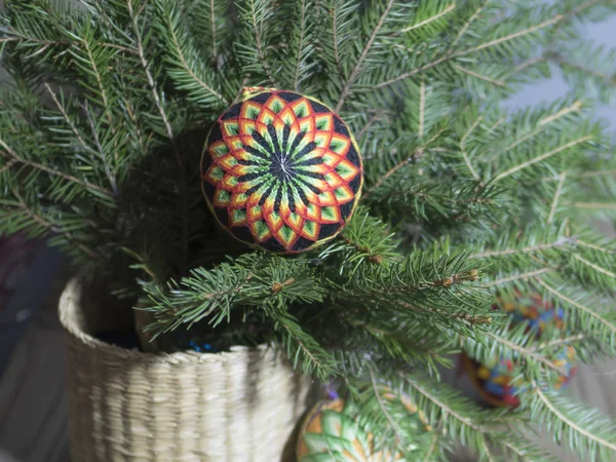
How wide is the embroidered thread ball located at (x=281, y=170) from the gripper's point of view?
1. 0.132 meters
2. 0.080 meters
2. 0.080 meters
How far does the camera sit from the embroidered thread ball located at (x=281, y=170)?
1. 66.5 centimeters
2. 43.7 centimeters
2. 43.7 centimeters
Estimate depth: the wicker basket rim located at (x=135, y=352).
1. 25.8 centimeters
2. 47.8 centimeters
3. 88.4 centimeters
2. 47.8 centimeters
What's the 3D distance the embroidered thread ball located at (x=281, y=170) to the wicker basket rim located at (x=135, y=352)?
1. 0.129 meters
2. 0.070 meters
1. 0.129 meters
